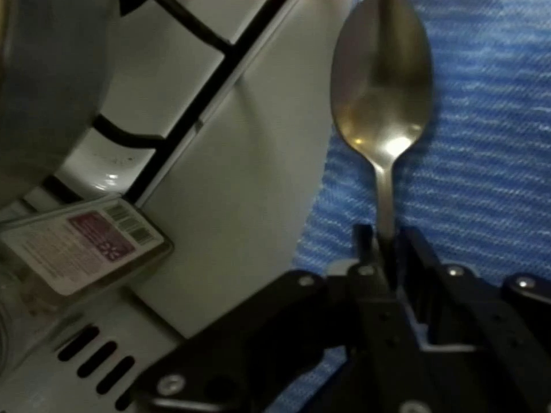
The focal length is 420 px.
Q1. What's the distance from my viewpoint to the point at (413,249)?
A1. 14.2 centimeters

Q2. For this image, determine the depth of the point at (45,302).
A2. 14.0 centimeters

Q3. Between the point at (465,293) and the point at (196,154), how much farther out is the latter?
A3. 9.9 centimeters

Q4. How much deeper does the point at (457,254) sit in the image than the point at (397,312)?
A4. 6.2 centimeters

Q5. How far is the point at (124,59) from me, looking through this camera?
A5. 21.7 centimeters

